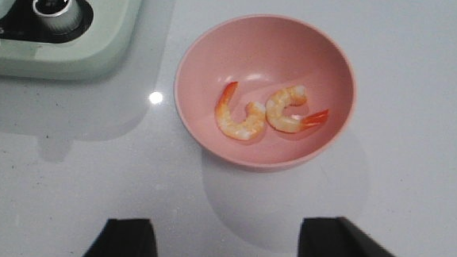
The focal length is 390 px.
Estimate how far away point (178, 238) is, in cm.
30.6
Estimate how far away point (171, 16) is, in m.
0.404
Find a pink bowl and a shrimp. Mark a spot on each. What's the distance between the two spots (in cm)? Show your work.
Pink bowl: at (266, 52), depth ≈ 34.1 cm
Shrimp: at (247, 129), depth ≈ 33.0 cm
Gap across the image ≈ 7.0 cm
Depth gap = 34.1 - 33.0 = 1.1 cm
Distance = √(gap across the image² + depth gap²) = √(7.0² + 1.1²) = 7.1 cm
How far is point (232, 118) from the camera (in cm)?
33.9
